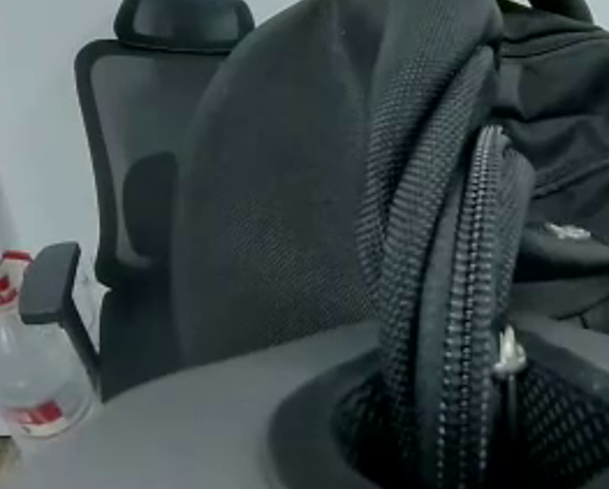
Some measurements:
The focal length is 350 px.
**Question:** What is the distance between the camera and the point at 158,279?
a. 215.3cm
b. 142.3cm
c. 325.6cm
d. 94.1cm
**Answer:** d

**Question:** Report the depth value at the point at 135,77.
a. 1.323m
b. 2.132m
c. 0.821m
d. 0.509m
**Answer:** c

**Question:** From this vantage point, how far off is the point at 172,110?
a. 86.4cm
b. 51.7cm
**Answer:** a

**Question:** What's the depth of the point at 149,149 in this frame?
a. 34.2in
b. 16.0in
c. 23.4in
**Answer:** a

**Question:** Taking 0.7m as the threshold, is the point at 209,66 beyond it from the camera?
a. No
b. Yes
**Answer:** b

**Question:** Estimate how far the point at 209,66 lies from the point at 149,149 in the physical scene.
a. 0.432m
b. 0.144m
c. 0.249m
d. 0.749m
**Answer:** c

